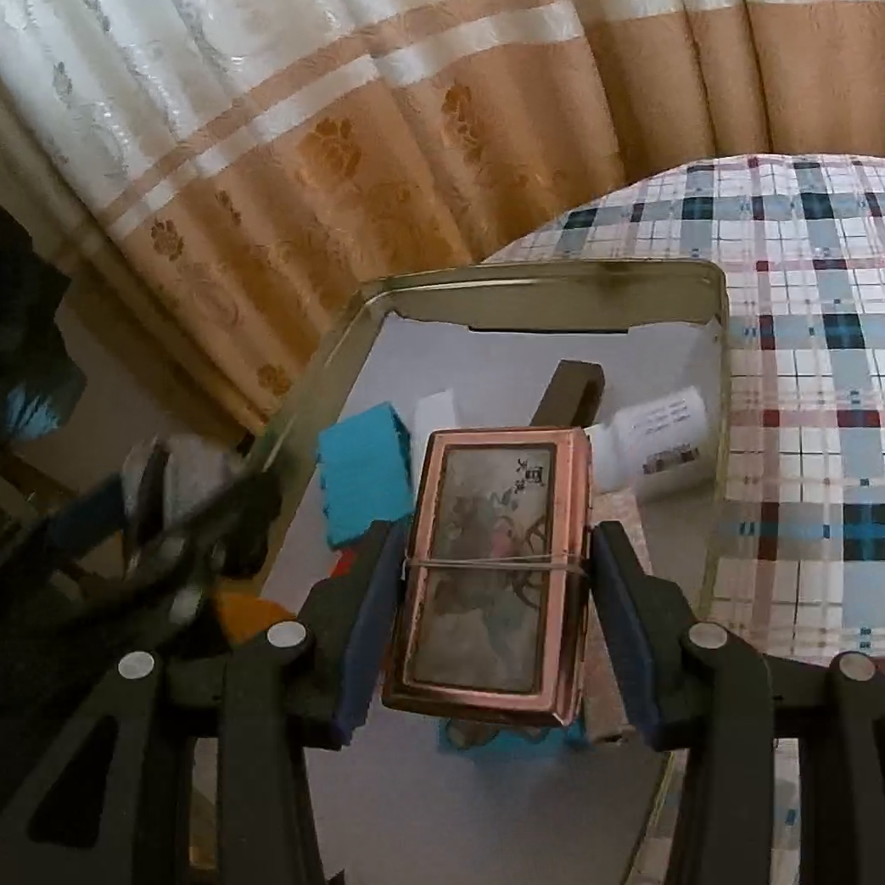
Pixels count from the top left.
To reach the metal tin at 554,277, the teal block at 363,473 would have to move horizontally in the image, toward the right.
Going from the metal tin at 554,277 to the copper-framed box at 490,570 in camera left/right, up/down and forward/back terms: 3.1cm to the left, 9.8cm down and 14.1cm back.
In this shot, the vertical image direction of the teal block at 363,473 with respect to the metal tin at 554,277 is down.
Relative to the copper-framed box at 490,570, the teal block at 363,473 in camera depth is farther.
